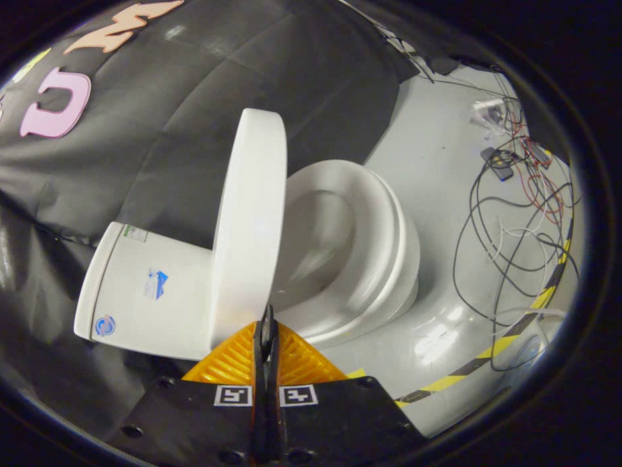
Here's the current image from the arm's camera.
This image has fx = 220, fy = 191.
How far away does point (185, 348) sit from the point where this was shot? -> 312 mm
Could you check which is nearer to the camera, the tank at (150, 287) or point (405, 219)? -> point (405, 219)
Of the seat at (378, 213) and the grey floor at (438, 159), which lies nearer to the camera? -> the seat
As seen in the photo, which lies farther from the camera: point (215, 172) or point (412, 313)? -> point (215, 172)
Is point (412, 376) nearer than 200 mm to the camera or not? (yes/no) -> no
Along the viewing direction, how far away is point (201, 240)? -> 688 mm
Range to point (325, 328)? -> 233 mm
